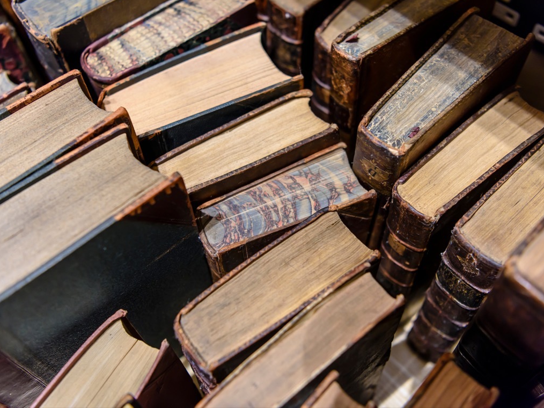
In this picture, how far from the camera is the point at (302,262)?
19.2 inches

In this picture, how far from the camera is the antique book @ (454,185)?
19.8 inches

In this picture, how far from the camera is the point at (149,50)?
23.2 inches

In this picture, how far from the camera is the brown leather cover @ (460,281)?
19.6 inches

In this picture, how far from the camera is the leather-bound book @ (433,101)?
20.3 inches

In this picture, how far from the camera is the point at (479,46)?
21.1 inches

